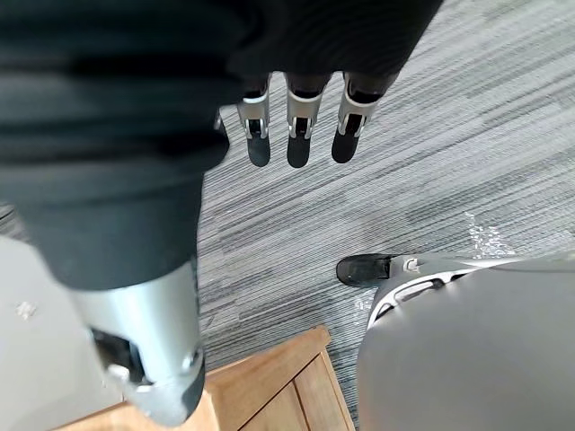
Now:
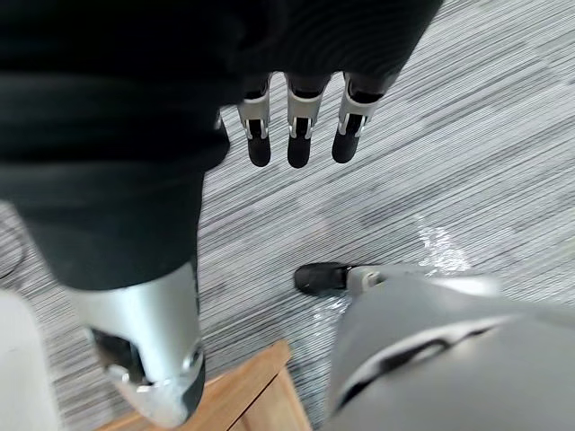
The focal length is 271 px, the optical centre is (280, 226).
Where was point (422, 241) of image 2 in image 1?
[472, 240]
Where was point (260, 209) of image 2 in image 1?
[308, 201]
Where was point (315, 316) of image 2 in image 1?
[356, 306]
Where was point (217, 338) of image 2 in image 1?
[262, 319]
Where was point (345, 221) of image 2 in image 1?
[392, 216]
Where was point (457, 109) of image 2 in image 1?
[520, 106]
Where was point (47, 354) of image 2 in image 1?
hidden
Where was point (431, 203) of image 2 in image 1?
[485, 201]
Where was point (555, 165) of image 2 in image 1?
out of view
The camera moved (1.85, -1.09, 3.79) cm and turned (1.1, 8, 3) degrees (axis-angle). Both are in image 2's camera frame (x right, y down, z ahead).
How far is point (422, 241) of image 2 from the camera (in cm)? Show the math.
In image 1: (472, 240)
Lens distortion: small
Without the rotation = (472, 240) rotated by (-1.1, -8, -3) degrees = (421, 236)
Disparity in y = 236 − 241 = -5 px, too small to triangulate
Depth by eye ≈ 55.1 cm
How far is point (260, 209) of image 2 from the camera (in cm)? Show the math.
In image 1: (308, 201)
Lens distortion: small
Without the rotation = (308, 201) rotated by (-1.1, -8, -3) degrees = (269, 206)
Disparity in x = 269 − 260 = 9 px, too small to triangulate
Depth by eye ≈ 64.2 cm
